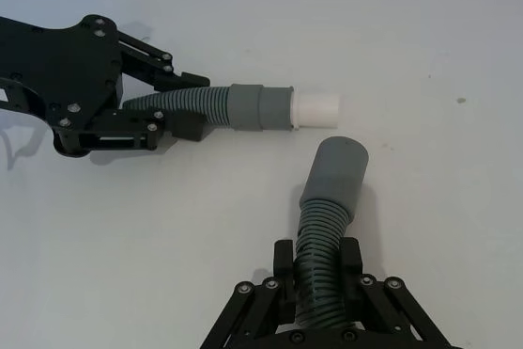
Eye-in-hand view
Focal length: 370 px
The distance from the camera to the white spigot near (315, 109) is 195mm.
In reality, the white spigot near (315, 109) is 17mm wide.
Judging from the image, the white spigot near (315, 109) is about 24mm long.
